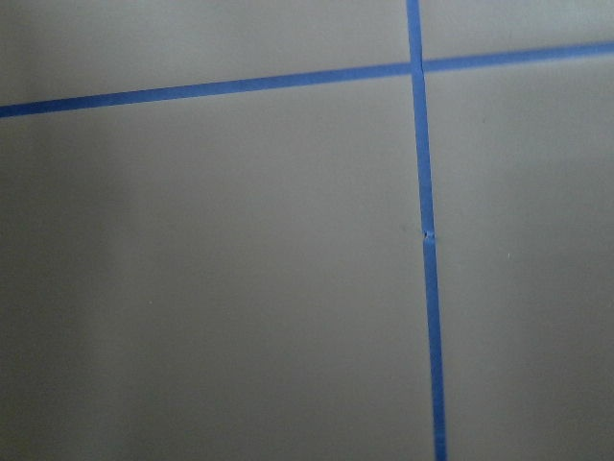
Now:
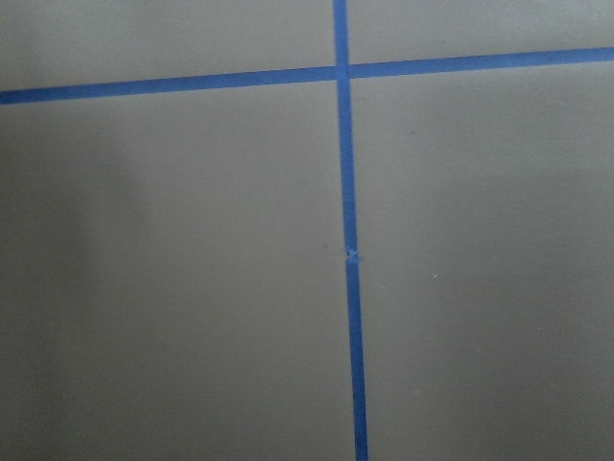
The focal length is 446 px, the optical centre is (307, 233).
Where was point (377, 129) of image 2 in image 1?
[450, 118]
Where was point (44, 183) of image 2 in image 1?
[143, 177]
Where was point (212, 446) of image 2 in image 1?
[297, 420]
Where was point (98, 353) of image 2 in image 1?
[190, 333]
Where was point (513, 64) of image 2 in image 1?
[576, 55]
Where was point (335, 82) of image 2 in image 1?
[410, 77]
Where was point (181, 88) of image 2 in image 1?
[268, 87]
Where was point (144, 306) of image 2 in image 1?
[234, 288]
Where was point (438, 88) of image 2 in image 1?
[507, 79]
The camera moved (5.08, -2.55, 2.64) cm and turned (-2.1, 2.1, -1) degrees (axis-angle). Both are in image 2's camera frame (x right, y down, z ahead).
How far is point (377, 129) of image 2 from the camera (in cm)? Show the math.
In image 1: (450, 118)
Lens distortion: small
With the camera's turn undone = (450, 118) rotated by (2.1, -2.1, 1) degrees = (436, 104)
Shift in x = 436 − 377 = 59 px
Pixels from centre = 436 − 307 = 129 px
Depth = (focal length × move right − pixels from centre × move ahead) ÷ shift = (446 × 5.08 − 129 × 2.64) ÷ 59 = (2265.68 − 340.56) ÷ 59 = 1925.12 ÷ 59 = 32.6 cm
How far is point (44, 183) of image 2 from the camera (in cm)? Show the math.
In image 1: (143, 177)
Lens distortion: small
With the camera's turn undone = (143, 177) rotated by (2.1, -2.1, 1) degrees = (124, 156)
Shift in x = 124 − 44 = 80 px
Pixels from centre = 124 − 307 = -183 px
Depth = (focal length × move right − pixels from centre × move ahead) ÷ shift = (446 × 5.08 − (-183) × 2.64) ÷ 80 = (2265.68 − (-483.12)) ÷ 80 = 2748.8 ÷ 80 = 34.4 cm
